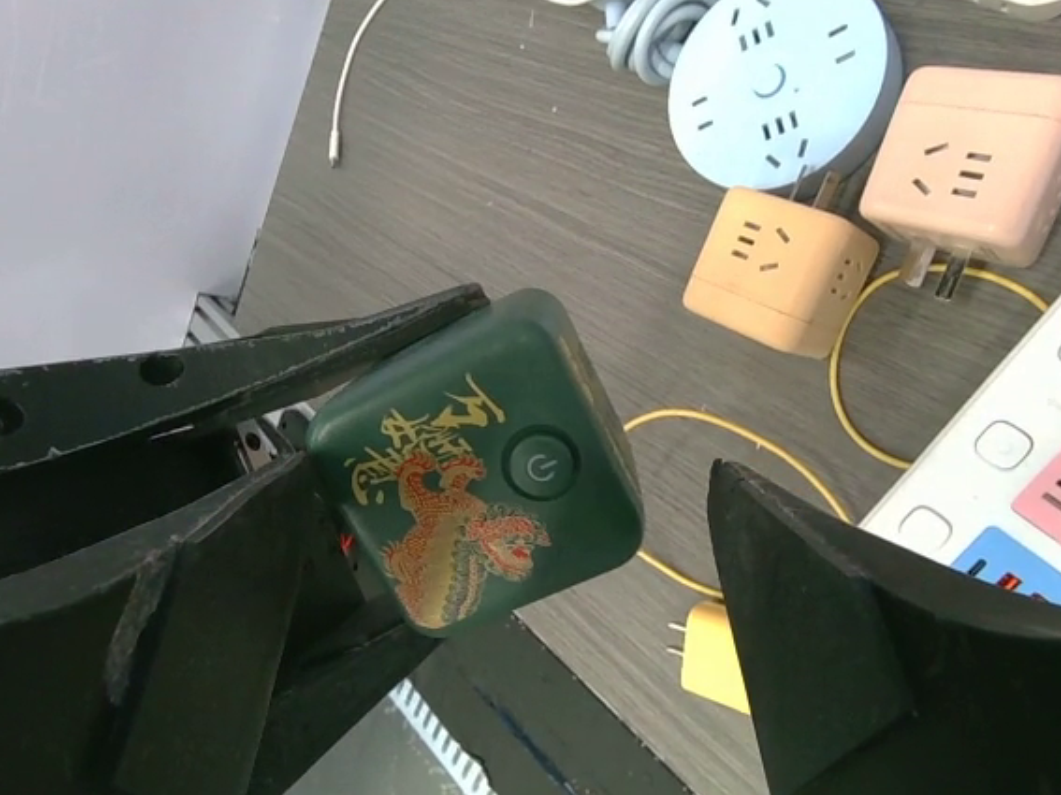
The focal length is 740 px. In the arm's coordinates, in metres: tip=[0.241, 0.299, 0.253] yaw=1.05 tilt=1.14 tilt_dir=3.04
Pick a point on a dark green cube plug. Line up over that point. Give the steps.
Dark green cube plug: pixel (476, 457)
Going straight down, the gripper lands at: (505, 471)
Error right in the picture ≈ -0.001 m
Error up in the picture ≈ 0.003 m
Picture right, in the arm's axes = (cos(yaw), sin(yaw)) = (cos(1.05), sin(1.05)) = (0.498, 0.867)
Picture up, in the arm's axes = (-sin(yaw), cos(yaw)) = (-0.867, 0.498)
Move = error right * picture right + error up * picture up = -0.001 * (0.498, 0.867) + 0.003 * (-0.867, 0.498) = (-0.003, 0.001) m
New position = tip + move = (0.241, 0.299) + (-0.003, 0.001) = (0.238, 0.300) m
Length of the move = sqrt((-0.003)^2 + 0.001^2) = 0.003 m
Lined up to begin with (within 0.02 m)? 0.003 < 0.02, so yes
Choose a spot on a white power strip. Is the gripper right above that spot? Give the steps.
White power strip: pixel (1009, 496)
Going straight down, the gripper lands at: (505, 471)
Error right in the picture ≈ 0.059 m
Error up in the picture ≈ -0.011 m
Picture right, in the arm's axes = (cos(yaw), sin(yaw)) = (cos(1.05), sin(1.05)) = (0.498, 0.867)
Picture up, in the arm's axes = (-sin(yaw), cos(yaw)) = (-0.867, 0.498)
Move = error right * picture right + error up * picture up = 0.059 * (0.498, 0.867) + (-0.011) * (-0.867, 0.498) = (0.039, 0.046) m
New position = tip + move = (0.241, 0.299) + (0.039, 0.046) = (0.280, 0.345) m
Length of the move = sqrt(0.039^2 + 0.046^2) = 0.060 m
Lined up (within 0.02 m)? 0.060 >= 0.02, so no
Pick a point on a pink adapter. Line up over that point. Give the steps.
Pink adapter: pixel (985, 148)
Going straight down, the gripper lands at: (505, 471)
Error right in the picture ≈ 0.063 m
Error up in the picture ≈ 0.109 m
Picture right, in the arm's axes = (cos(yaw), sin(yaw)) = (cos(1.05), sin(1.05)) = (0.498, 0.867)
Picture up, in the arm's axes = (-sin(yaw), cos(yaw)) = (-0.867, 0.498)
Move = error right * picture right + error up * picture up = 0.063 * (0.498, 0.867) + 0.109 * (-0.867, 0.498) = (-0.063, 0.109) m
New position = tip + move = (0.241, 0.299) + (-0.063, 0.109) = (0.178, 0.408) m
Length of the move = sqrt((-0.063)^2 + 0.109^2) = 0.126 m
Lined up to begin with (within 0.02 m)? 0.126 >= 0.02, so no
